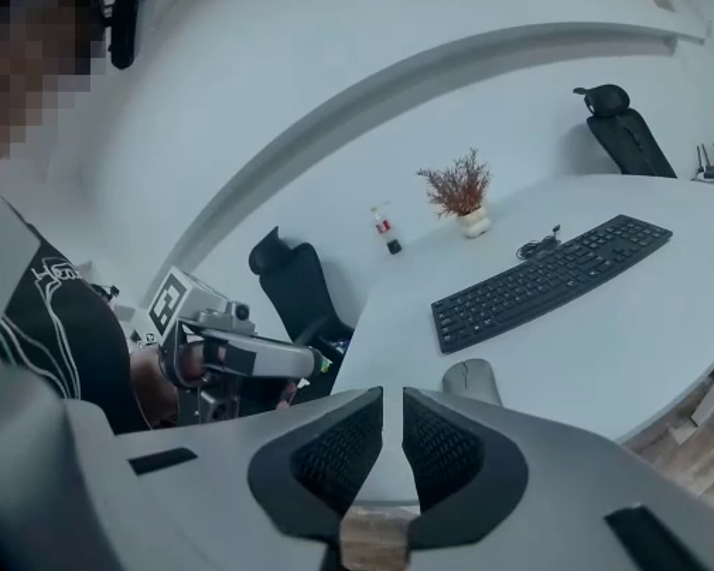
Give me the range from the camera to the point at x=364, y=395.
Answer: 9.8 centimeters
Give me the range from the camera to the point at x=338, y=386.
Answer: 35.7 centimeters
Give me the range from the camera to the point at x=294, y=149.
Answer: 95.5 centimeters
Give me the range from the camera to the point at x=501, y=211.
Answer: 69.4 centimeters
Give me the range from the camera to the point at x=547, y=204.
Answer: 50.1 centimeters
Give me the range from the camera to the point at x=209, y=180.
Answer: 94.8 centimeters
